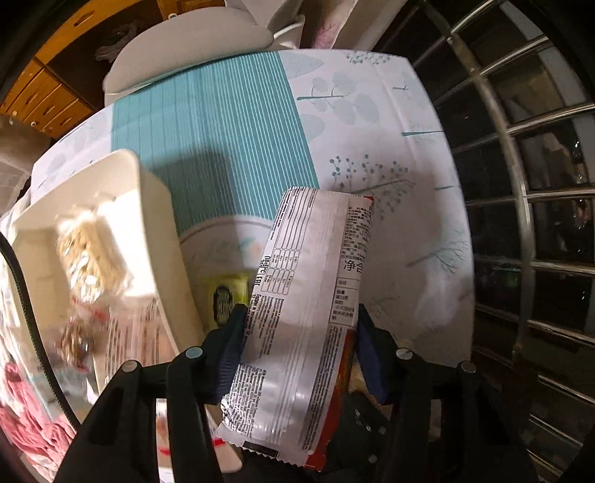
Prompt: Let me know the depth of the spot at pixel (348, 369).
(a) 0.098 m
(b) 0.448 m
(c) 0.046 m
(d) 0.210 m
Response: (a) 0.098 m

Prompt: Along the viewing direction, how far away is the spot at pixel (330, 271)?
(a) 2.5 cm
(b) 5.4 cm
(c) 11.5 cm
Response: (c) 11.5 cm

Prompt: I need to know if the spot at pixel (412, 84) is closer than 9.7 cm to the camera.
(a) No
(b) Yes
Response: (a) No

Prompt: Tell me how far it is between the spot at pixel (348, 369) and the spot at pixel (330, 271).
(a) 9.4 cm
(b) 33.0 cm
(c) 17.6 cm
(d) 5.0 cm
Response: (d) 5.0 cm

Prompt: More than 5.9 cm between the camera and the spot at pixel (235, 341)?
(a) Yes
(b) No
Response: (a) Yes

